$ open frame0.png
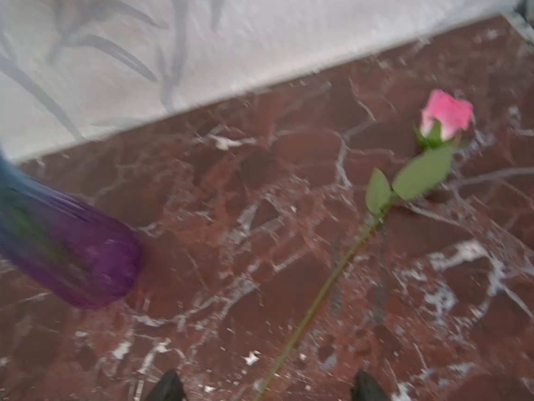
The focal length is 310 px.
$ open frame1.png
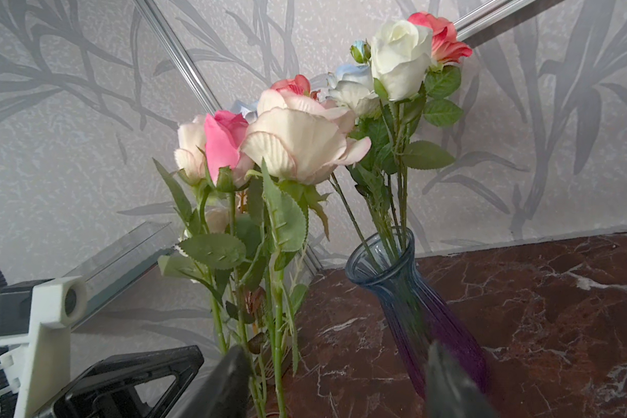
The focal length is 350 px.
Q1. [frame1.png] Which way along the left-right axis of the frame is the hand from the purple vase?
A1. left

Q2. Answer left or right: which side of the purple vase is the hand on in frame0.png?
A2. right

